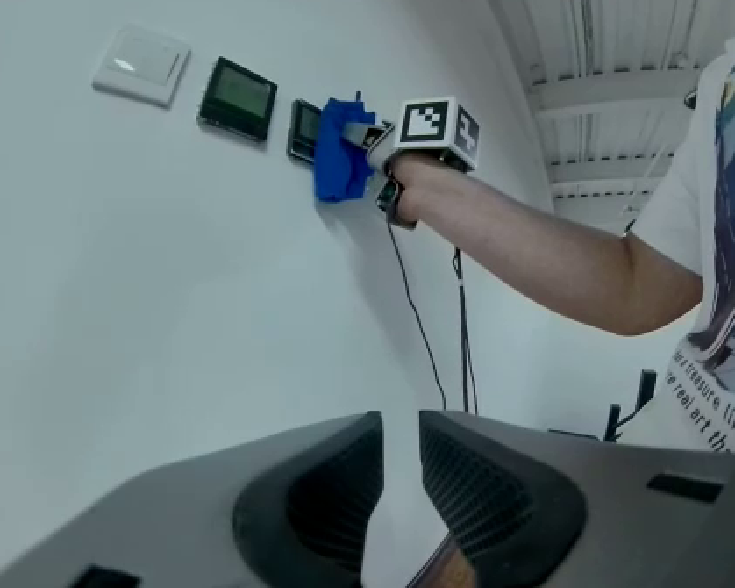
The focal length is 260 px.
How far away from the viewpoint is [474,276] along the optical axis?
0.74 meters

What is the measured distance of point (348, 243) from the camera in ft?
1.28

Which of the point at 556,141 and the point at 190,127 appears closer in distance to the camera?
the point at 190,127

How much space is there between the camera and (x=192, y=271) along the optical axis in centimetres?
24.7

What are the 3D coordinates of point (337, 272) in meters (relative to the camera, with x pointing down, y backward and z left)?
(-0.030, -0.378, 0.043)

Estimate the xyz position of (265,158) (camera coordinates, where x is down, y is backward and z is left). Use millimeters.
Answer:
(-165, -297, 128)

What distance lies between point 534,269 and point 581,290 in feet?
0.18

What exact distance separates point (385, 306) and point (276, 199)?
0.24m

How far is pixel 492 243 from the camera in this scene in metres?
0.25

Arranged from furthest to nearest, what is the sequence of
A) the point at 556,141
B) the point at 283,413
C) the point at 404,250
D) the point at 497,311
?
the point at 556,141, the point at 497,311, the point at 404,250, the point at 283,413

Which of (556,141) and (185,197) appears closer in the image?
(185,197)

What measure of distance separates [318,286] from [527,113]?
2.55 meters

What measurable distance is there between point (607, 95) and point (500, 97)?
1.27 m

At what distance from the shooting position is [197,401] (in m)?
0.25

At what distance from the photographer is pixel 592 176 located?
272.7cm

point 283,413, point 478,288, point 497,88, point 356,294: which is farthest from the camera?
point 497,88

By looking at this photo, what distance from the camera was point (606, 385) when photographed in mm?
2485

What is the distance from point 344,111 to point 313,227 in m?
0.19

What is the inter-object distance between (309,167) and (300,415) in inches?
13.16

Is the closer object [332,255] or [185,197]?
[185,197]

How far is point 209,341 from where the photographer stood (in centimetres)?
25.9

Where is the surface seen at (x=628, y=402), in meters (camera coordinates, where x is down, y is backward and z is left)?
(1.474, -2.369, -3.330)

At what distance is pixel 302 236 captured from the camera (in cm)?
33.7
